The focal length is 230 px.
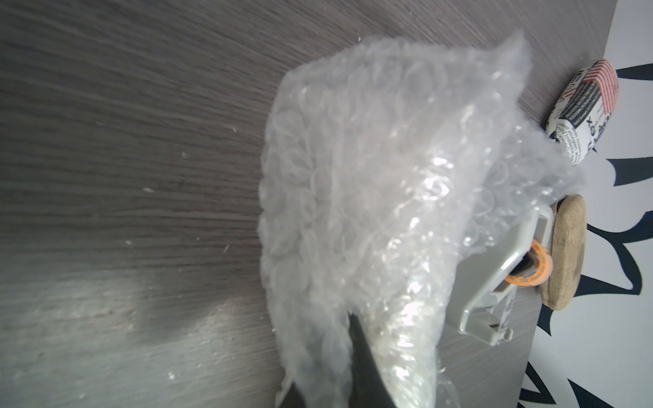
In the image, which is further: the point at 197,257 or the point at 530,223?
the point at 530,223

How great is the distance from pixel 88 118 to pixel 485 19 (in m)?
0.23

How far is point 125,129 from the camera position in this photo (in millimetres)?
77

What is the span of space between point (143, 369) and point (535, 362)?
1.888 ft

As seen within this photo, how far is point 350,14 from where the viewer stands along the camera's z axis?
110 mm

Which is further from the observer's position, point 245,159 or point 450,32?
point 450,32

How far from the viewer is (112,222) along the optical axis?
7.9cm

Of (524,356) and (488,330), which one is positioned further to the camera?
(524,356)

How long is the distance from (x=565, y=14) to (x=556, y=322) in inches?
16.65

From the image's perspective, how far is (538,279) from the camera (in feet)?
0.52

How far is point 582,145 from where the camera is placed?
0.23 meters

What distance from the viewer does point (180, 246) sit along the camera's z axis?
9.1 cm

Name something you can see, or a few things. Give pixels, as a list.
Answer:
- bubble wrap (371, 177)

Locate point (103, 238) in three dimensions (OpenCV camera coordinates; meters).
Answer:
(-0.078, 0.013, 0.079)

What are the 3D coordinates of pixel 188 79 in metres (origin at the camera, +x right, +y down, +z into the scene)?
(-0.051, -0.041, 0.083)

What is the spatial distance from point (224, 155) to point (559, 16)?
0.35 metres

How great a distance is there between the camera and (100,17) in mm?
70

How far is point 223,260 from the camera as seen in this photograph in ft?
0.33
